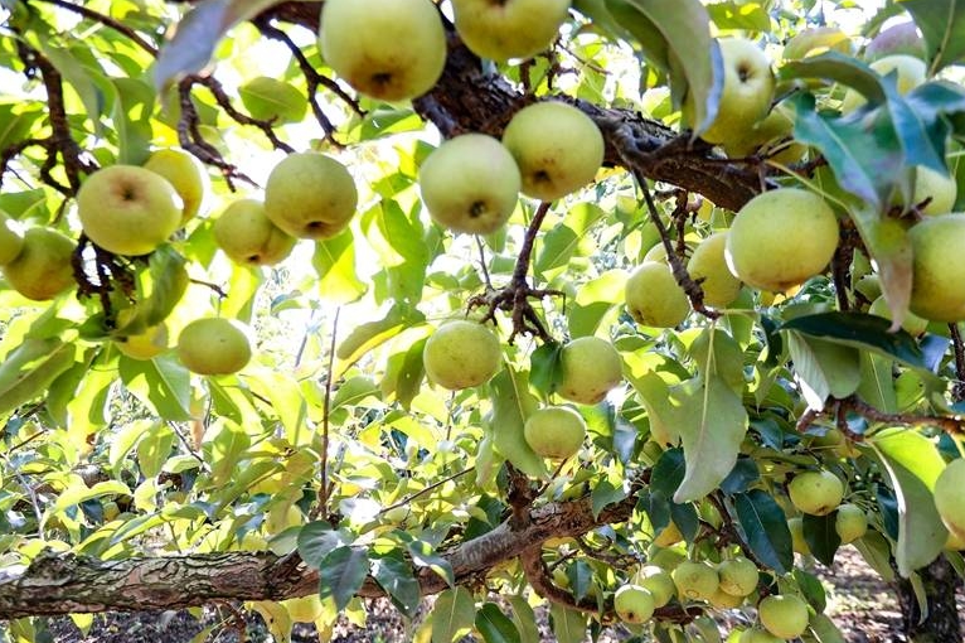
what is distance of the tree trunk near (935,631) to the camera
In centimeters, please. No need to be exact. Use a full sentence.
The scene depth at the tree trunk near (935,631) is 265 cm.
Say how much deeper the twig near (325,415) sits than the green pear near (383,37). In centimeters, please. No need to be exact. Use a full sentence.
The range offset of the twig near (325,415) beyond the green pear near (383,37) is 49 cm.
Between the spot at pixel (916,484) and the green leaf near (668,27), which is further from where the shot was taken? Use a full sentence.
In this photo, of the green leaf near (668,27) and the spot at pixel (916,484), the more distant one is the spot at pixel (916,484).
